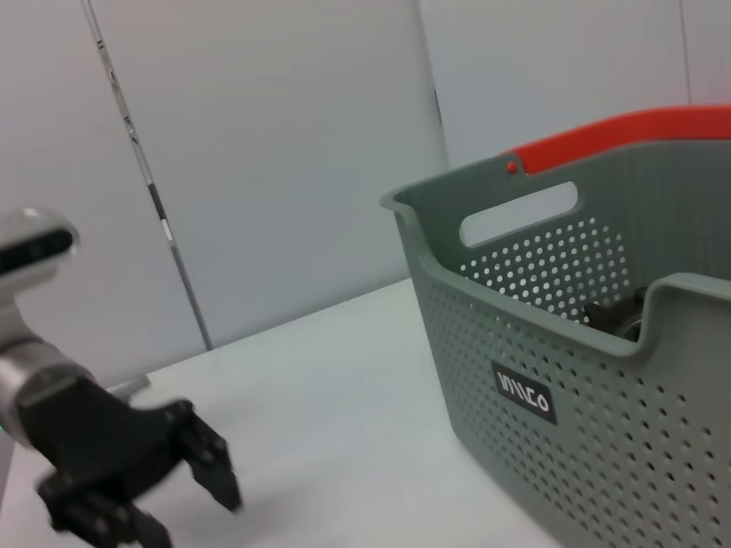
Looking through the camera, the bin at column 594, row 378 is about 31 cm away.
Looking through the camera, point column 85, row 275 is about 81 cm away.
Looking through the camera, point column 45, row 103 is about 75 cm away.
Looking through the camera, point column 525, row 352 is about 36 cm away.
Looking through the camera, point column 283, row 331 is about 86 cm away.
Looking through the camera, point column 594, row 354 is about 30 cm away.
